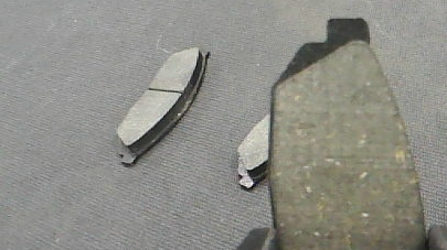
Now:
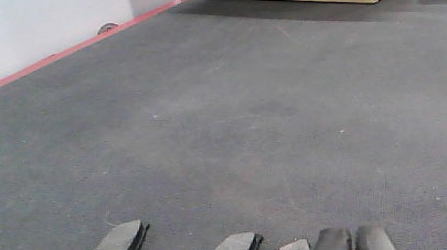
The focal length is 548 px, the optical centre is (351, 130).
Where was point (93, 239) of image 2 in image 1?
[147, 70]
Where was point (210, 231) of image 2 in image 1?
[280, 62]
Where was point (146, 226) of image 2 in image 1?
[205, 54]
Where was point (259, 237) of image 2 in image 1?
hidden
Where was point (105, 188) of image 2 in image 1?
[153, 6]
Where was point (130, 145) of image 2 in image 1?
out of view
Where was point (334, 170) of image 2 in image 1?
out of view
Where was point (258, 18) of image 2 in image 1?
out of view
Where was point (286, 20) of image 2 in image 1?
out of view
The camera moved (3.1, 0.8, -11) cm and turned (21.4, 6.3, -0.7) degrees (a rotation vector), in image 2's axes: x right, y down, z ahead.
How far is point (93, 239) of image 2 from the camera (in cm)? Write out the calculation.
Same point in image 1: (147, 70)
Lens distortion: small
Corrected for the turn = (147, 70) rotated by (-21.4, -6.3, 0.7) degrees = (67, 278)
Disparity in y = 278 - 239 = 39 px
Pixels from centre = 278 - 130 = 148 px
Depth = (focal length × move down - pixels from centre × move ahead) / disparity = (548 × 0.8 - 148 × (-11)) / 39 = (438.4 - (-1628)) / 39 = 2066.4 / 39 = 53.0 cm
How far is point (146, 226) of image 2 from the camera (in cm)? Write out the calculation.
Same point in image 1: (205, 54)
Lens distortion: small
Corrected for the turn = (205, 54) rotated by (-21.4, -6.3, 0.7) degrees = (134, 261)
Disparity in y = 261 - 226 = 35 px
Pixels from centre = 261 - 130 = 131 px
Depth = (focal length × move down - pixels from centre × move ahead) / disparity = (548 × 0.8 - 131 × (-11)) / 35 = (438.4 - (-1441)) / 35 = 1879.4 / 35 = 53.7 cm
